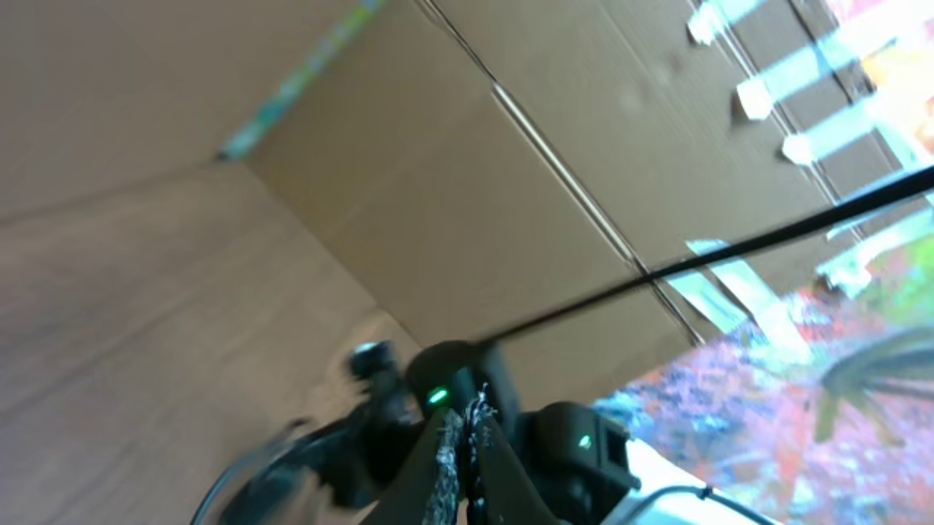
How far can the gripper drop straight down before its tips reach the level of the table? 45.7 centimetres
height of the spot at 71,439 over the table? 0.0 centimetres
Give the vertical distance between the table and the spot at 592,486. 37.0 centimetres
